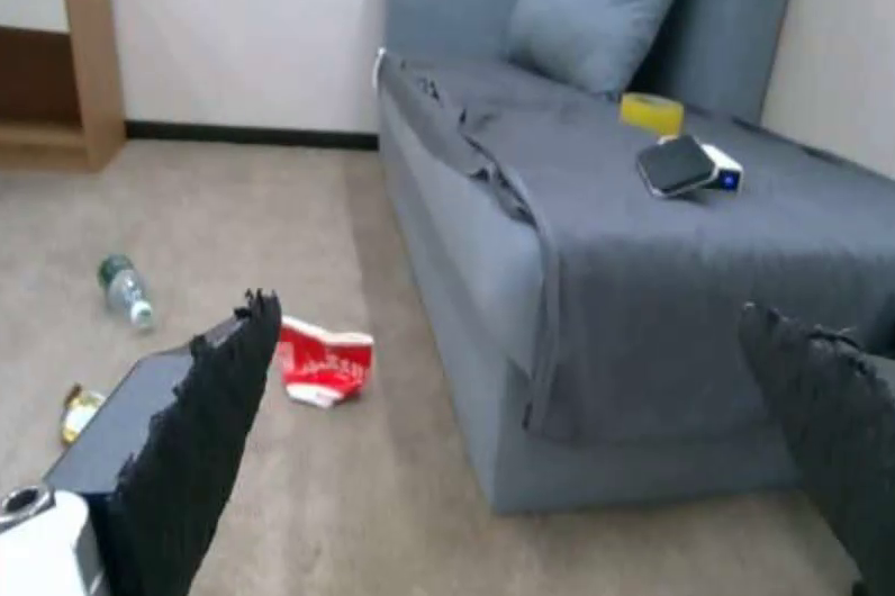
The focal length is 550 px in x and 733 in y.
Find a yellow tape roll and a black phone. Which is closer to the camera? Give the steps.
Yellow tape roll: at (647, 110), depth ≈ 101.2 cm
Black phone: at (676, 166), depth ≈ 71.5 cm
Comparison: 71.5 < 101.2
Answer: black phone
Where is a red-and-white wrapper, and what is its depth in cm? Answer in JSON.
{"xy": [324, 363], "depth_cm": 84.3}
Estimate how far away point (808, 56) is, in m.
1.144
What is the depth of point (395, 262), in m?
1.270
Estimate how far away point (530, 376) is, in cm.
58.8
